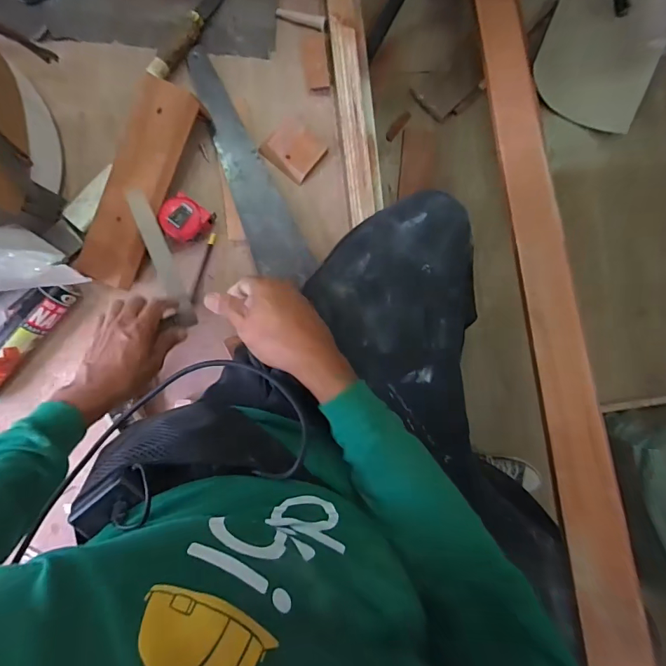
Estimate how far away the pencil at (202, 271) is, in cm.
61.6
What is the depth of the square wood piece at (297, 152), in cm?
62.6
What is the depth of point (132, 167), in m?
0.572
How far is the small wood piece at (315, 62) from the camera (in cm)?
62.6
